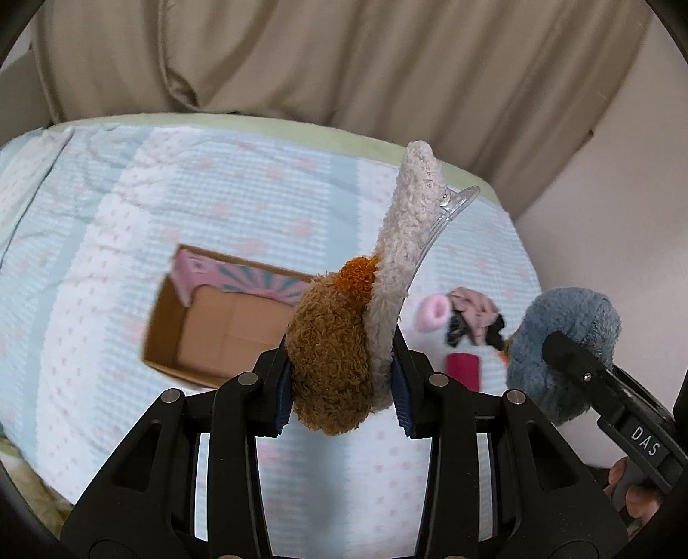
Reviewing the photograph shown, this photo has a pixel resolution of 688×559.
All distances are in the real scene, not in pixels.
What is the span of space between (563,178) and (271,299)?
993mm

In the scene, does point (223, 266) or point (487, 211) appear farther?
point (487, 211)

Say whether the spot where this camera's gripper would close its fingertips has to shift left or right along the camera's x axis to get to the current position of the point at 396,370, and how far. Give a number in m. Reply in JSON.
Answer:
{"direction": "right", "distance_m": 0.018}

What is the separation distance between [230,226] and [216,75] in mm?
475

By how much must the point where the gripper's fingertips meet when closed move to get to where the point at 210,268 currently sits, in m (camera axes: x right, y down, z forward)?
(-0.192, -0.031, 0.219)

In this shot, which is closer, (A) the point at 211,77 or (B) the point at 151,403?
(B) the point at 151,403

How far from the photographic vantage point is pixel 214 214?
466 mm

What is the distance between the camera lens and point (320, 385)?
83 mm

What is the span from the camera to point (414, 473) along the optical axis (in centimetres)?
32.2

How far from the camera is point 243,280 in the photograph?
37.0 centimetres

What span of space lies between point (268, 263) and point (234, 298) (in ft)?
0.297

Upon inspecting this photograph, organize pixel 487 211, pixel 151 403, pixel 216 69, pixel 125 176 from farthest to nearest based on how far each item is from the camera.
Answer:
pixel 487 211 → pixel 216 69 → pixel 125 176 → pixel 151 403

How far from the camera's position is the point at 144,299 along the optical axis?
0.351 metres

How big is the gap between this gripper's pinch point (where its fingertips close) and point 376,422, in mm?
316

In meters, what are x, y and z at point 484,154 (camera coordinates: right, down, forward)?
(0.517, -0.409, 0.816)

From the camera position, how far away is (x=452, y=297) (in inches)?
18.85

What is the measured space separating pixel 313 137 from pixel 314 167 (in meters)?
0.141

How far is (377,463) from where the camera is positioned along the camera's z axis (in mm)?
324

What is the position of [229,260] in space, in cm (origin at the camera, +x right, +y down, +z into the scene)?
(-15.7, -0.7, 33.9)

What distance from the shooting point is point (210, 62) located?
475mm

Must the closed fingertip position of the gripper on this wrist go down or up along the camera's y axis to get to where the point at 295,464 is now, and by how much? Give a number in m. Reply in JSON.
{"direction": "down", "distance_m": 0.253}

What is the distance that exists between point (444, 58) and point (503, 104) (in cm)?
25.7

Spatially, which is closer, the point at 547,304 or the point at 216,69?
the point at 547,304

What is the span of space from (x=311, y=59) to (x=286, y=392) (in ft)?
2.456

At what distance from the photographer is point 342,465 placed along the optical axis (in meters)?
0.313

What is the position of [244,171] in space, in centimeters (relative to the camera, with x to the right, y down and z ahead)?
(-22.1, -21.0, 53.8)

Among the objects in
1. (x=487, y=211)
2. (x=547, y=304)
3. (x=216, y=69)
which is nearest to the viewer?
(x=547, y=304)
